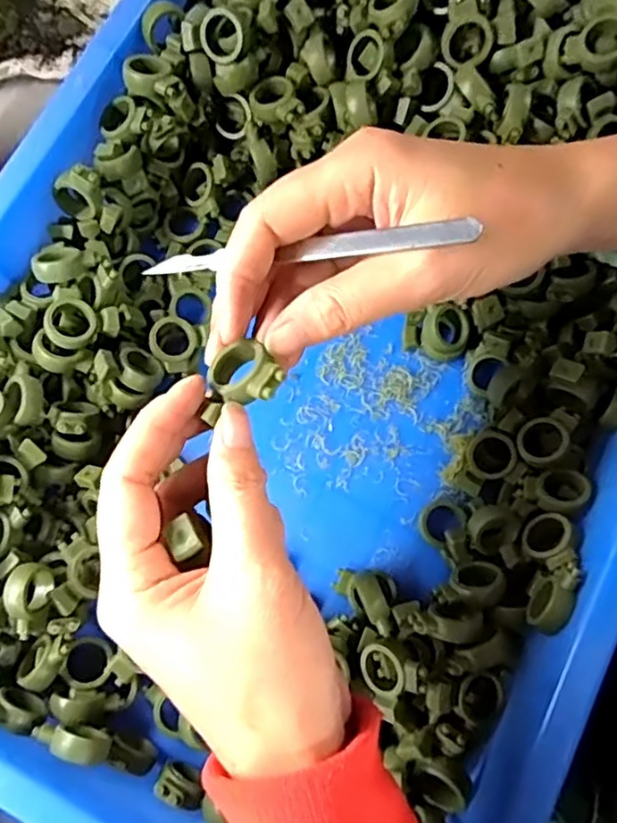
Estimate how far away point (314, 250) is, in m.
0.238
